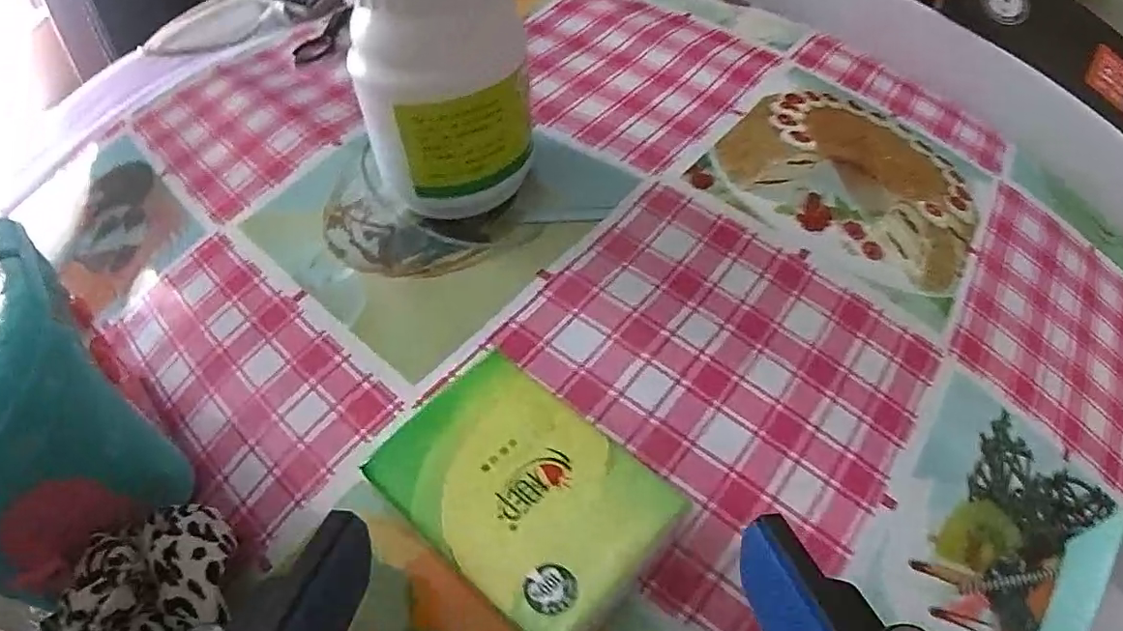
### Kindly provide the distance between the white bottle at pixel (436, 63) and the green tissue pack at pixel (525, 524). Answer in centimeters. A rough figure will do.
about 13 cm

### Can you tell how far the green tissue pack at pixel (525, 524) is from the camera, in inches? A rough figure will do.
about 5 in

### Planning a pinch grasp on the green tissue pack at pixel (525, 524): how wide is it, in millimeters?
about 46 mm

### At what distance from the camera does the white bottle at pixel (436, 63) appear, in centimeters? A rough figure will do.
about 15 cm

